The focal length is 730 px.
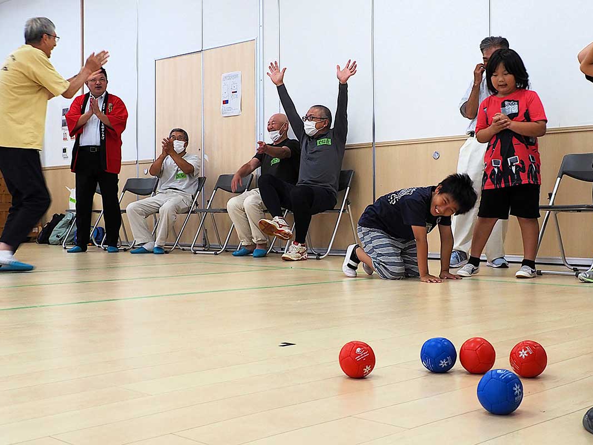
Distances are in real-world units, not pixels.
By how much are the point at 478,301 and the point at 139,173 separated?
5896 mm

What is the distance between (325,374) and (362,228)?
2534 mm

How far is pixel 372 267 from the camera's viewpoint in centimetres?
423

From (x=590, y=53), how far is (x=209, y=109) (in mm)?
5016

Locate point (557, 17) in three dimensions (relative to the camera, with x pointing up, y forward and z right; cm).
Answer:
(142, 508, 182)

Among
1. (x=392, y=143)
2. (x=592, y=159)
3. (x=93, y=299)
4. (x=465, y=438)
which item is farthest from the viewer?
(x=392, y=143)

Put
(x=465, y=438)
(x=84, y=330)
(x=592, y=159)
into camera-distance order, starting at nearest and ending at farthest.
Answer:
(x=465, y=438), (x=84, y=330), (x=592, y=159)

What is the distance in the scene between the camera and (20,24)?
9624mm

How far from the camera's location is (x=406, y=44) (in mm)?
5932

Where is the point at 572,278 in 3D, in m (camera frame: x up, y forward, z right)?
(-0.32, 4.11, 1.56)

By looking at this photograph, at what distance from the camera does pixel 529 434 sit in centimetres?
118

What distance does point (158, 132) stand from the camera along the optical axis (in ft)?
26.7

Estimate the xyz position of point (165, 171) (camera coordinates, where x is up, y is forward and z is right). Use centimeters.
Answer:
(52, 742, -133)

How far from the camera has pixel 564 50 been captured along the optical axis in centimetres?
505

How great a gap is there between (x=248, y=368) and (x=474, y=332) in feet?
2.73

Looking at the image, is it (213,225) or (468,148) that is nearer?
(468,148)

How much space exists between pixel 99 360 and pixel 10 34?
9.09 m

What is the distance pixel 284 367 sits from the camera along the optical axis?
5.64 feet

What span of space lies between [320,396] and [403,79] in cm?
483

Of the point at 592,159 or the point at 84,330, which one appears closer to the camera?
the point at 84,330

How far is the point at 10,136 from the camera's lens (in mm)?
4464

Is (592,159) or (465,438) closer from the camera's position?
(465,438)

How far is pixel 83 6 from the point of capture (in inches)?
349
